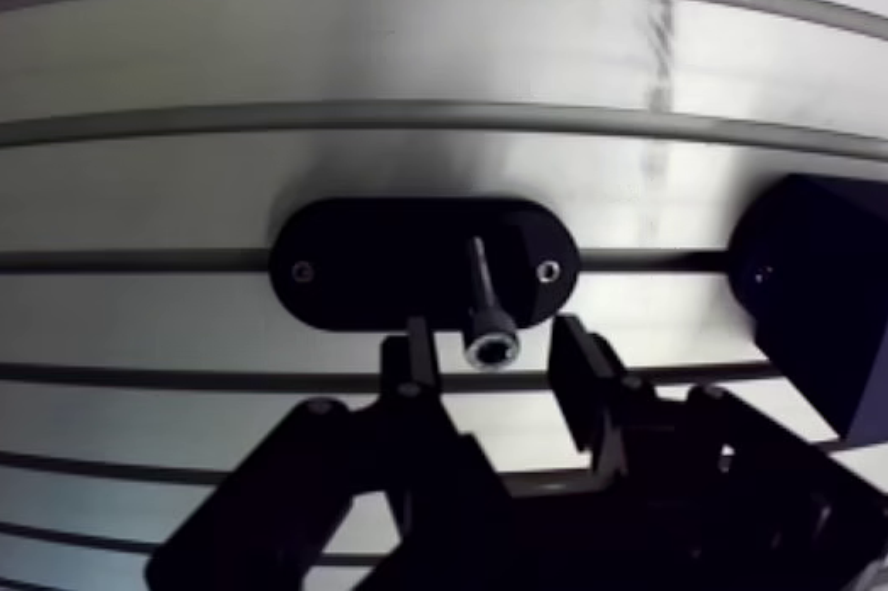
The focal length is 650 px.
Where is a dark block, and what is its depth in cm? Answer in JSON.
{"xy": [851, 319], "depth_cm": 17.2}
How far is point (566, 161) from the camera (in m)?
0.209
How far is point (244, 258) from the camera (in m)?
0.229
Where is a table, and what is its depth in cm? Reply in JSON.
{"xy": [173, 158], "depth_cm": 20.9}
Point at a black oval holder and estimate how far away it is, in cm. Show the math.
Location: (358, 268)
Edges: (268, 264), (582, 264)
Apparent size = 582 − 268 = 314 px
True size ≈ 10.6 cm
Depth = focal length × true size / apparent size = 650 × 10.6 / 314 = 21.9 cm
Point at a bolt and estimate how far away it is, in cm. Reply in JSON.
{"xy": [483, 293], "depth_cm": 18.7}
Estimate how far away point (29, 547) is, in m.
0.288
